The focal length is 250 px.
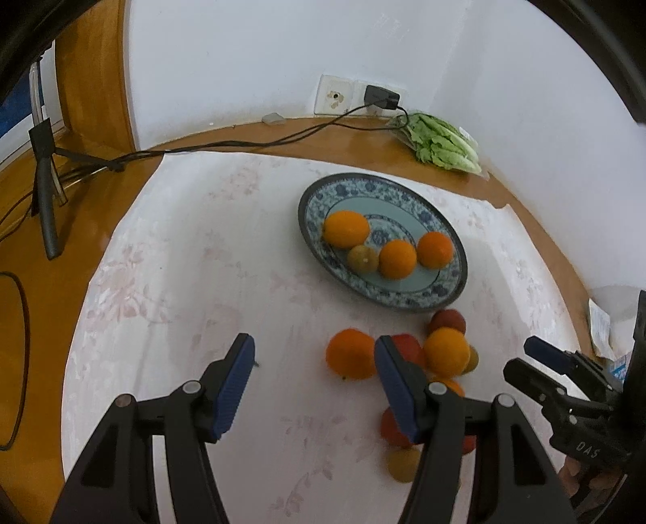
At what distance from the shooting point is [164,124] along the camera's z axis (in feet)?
0.886

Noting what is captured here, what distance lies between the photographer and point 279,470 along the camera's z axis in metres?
0.109

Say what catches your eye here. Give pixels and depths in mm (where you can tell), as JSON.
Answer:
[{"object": "tripod", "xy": [45, 177]}, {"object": "charger", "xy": [382, 97], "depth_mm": 391}, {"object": "blue-and-white plate", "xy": [404, 302], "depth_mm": 184}]

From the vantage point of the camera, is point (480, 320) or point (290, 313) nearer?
point (290, 313)

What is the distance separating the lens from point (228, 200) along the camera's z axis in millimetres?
226

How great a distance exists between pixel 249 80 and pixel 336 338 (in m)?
0.397

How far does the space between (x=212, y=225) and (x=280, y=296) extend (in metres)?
0.091

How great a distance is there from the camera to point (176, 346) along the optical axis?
13.9 centimetres

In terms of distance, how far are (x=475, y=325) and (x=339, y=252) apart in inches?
5.93

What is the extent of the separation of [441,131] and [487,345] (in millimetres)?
409

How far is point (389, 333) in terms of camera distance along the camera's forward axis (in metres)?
0.177

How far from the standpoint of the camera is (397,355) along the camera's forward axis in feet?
0.311

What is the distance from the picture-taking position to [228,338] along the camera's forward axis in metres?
0.151

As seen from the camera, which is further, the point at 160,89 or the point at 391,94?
the point at 391,94

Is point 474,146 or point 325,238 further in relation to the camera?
point 474,146

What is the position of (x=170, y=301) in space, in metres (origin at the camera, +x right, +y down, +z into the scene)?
(-0.102, 0.019, 0.155)

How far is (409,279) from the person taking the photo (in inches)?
8.11

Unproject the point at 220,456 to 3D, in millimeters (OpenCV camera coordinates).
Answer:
(-54, 105, 107)
